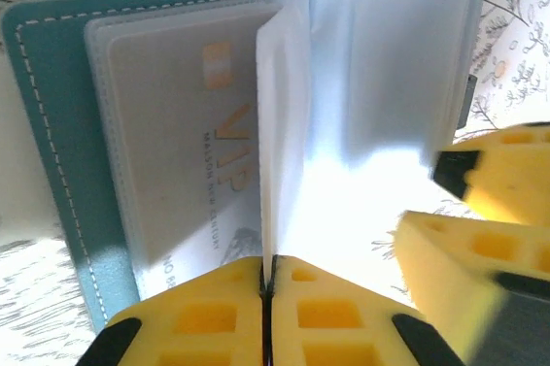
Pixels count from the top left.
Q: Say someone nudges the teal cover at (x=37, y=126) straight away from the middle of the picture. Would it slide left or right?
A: Left.
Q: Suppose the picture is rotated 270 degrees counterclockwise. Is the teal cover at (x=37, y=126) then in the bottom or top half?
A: Top.
